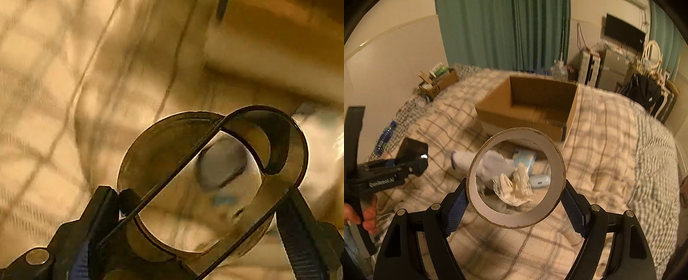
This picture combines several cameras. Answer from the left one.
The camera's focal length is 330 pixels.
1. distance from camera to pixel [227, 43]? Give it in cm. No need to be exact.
29 cm
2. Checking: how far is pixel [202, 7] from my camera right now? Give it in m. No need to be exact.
0.34 m
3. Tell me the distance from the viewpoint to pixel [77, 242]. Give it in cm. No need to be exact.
8 cm
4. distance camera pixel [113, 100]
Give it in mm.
285 mm
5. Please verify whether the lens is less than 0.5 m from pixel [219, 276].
yes
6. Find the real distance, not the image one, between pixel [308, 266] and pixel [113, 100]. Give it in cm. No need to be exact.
23 cm
